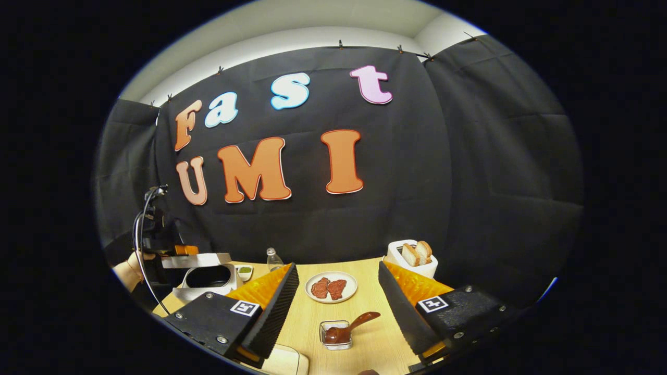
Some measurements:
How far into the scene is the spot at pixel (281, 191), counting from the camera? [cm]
69.1 centimetres.
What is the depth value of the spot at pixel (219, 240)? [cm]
74.6 centimetres.
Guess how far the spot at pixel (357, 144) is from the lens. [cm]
66.5 centimetres.
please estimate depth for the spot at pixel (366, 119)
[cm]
64.8 centimetres.
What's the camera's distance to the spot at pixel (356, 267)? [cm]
64.4 centimetres.
